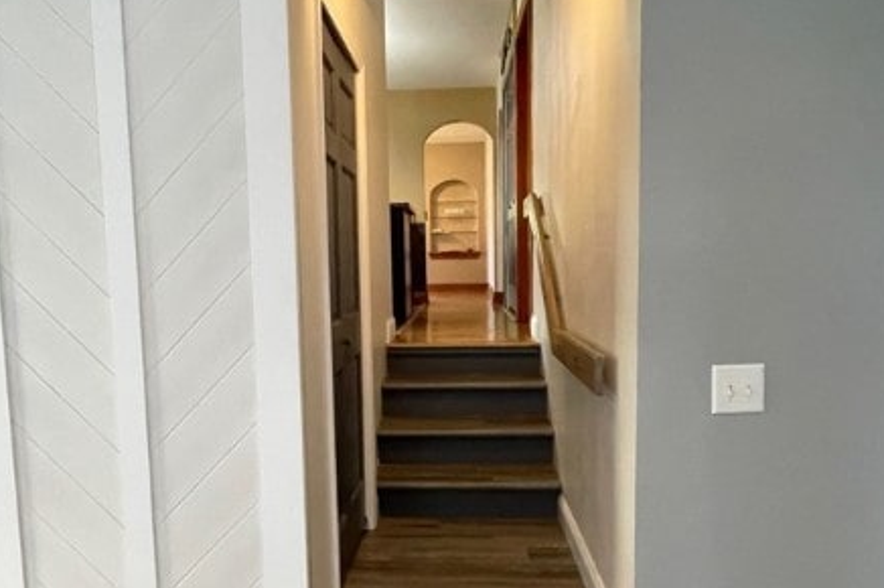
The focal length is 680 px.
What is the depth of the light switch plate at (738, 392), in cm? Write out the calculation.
Endpoints: (710, 389), (765, 389)
True size: about 14.4 cm
Size in the image = 765 - 710 = 55 px
Depth = focal length * true size / size in the image = 680 * 14.4 / 55 = 178.0 cm
